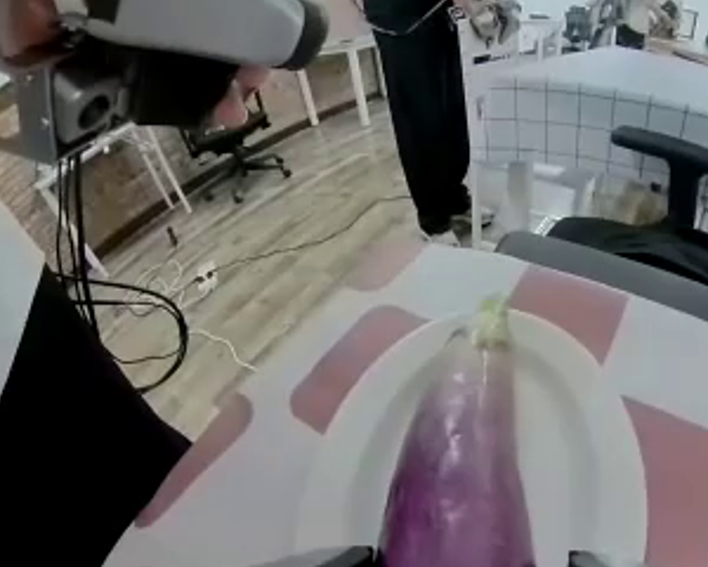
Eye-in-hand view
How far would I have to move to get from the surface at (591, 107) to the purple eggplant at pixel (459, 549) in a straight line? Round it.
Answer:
Somewhere around 81 cm.
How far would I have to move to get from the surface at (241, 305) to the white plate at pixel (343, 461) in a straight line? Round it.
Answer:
Somewhere around 159 cm.
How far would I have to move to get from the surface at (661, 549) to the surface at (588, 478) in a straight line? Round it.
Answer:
Somewhere around 4 cm.
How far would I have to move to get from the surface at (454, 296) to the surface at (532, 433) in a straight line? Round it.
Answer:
Somewhere around 10 cm.
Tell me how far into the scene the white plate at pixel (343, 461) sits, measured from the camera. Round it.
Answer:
14 cm or so.
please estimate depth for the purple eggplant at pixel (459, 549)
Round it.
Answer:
The purple eggplant at pixel (459, 549) sits about 6 cm away.
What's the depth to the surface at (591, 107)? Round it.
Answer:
60 cm, roughly.
